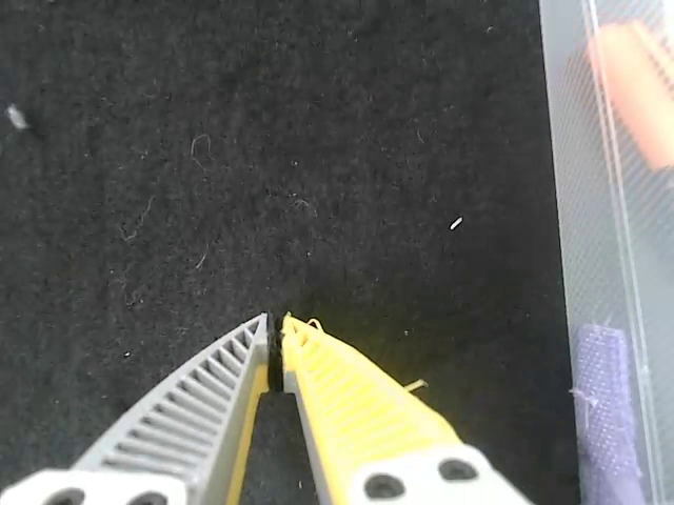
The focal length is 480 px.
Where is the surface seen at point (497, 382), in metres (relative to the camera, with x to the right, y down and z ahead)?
(0.049, 0.039, 0.137)

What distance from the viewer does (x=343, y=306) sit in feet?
0.457

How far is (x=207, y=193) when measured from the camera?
144 mm

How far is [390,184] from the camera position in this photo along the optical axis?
14.2 cm

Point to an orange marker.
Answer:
(638,89)

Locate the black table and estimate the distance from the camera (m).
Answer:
[241,148], 0.145 m

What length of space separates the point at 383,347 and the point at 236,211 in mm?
59

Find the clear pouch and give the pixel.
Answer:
(596, 243)

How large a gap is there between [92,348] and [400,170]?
0.105 meters

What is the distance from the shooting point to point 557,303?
0.136 meters

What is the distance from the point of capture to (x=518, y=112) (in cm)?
14.2

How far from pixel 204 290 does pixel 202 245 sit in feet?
0.044

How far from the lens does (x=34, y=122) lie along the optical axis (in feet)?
0.505

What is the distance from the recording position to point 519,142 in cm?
14.0

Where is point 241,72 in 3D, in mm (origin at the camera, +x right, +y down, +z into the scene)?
(-25, -53, 147)

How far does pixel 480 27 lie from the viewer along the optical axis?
152mm

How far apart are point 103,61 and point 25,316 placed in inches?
3.29
